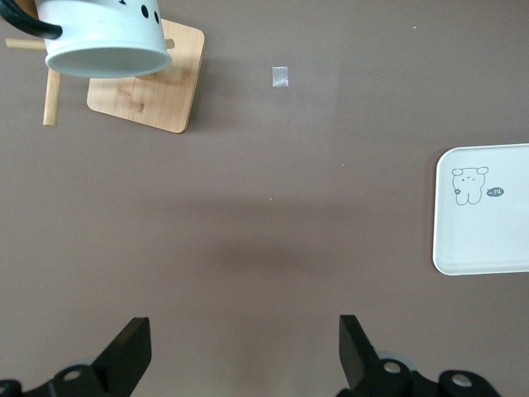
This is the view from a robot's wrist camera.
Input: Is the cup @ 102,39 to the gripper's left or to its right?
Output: left
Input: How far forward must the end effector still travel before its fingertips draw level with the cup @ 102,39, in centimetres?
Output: 7.4
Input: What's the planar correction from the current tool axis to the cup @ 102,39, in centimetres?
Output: left: 10.6 / up: 17.1
